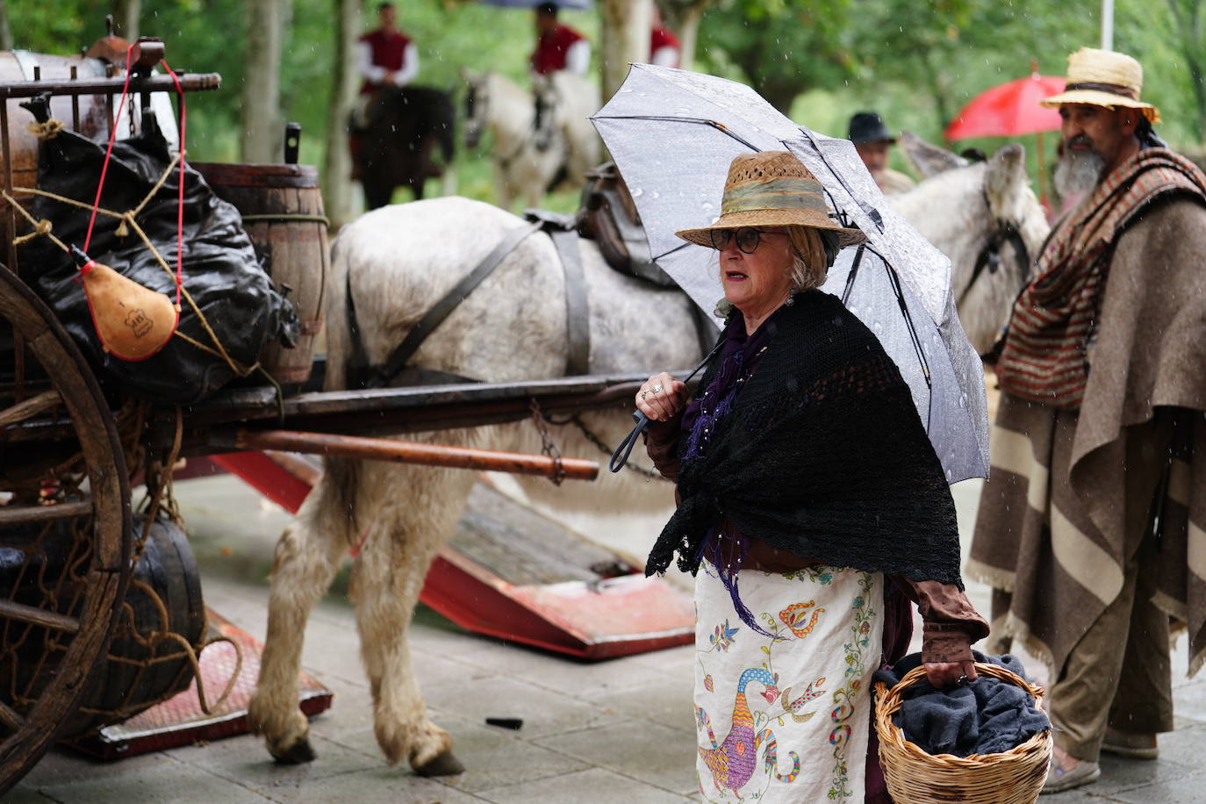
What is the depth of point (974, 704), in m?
2.734
